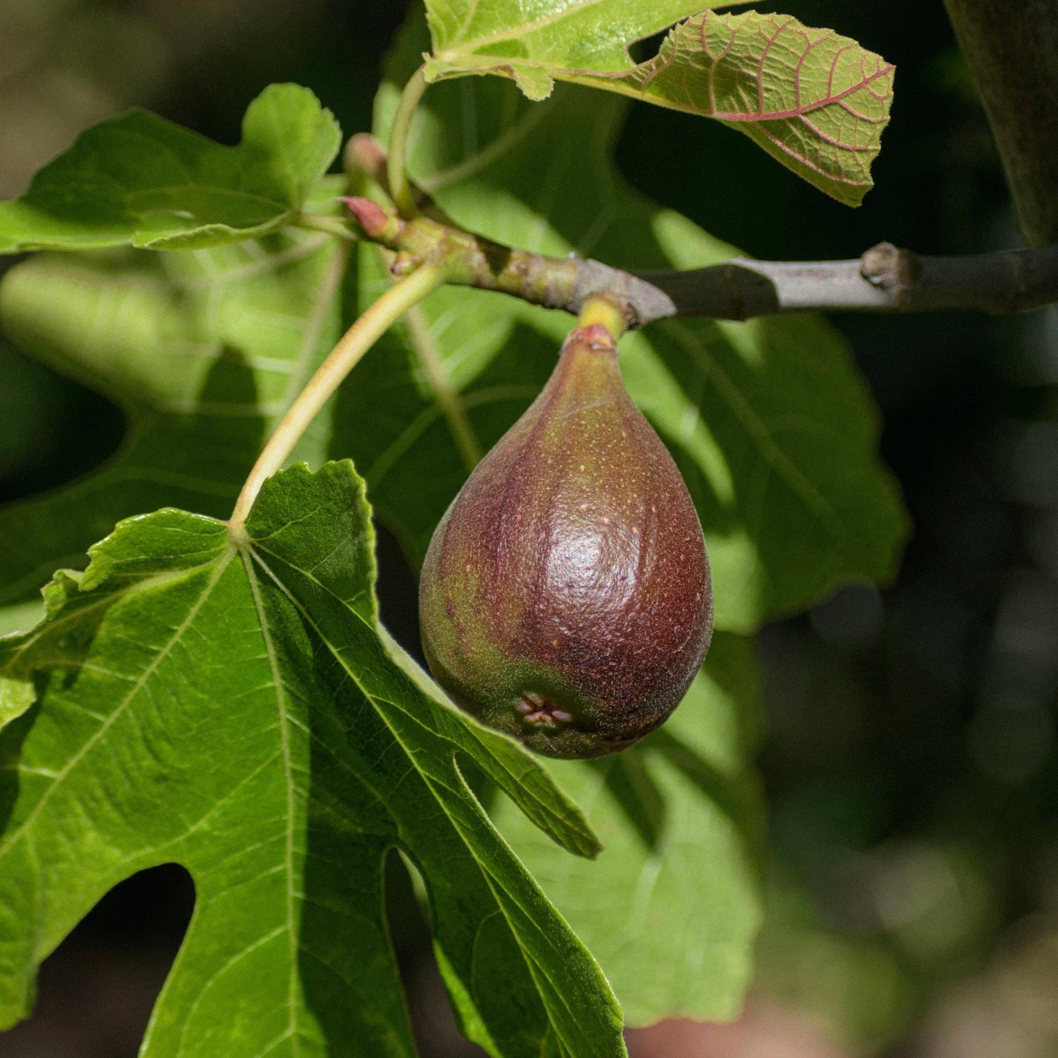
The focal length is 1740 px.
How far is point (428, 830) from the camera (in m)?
0.273
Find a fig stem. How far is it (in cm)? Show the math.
Position in the image: (333, 376)
Edge pixels: (227, 522), (424, 264)
Size in pixels = sqrt((424 - 227)^2 + (522 - 264)^2) = 325 px
Physical size ≈ 5.0 cm
Distance = focal length * physical size / size in pixels = 1740 * 5.0 / 325 = 26.8 cm
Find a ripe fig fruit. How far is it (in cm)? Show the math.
Position in the image: (571, 571)
Edge pixels: (552, 755), (594, 324)
Size in pixels = sqrt((594 - 552)^2 + (755 - 324)^2) = 433 px
Physical size ≈ 6.1 cm
Distance = focal length * physical size / size in pixels = 1740 * 6.1 / 433 = 24.5 cm
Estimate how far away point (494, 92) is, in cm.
34.9
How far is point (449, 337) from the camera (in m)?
0.346
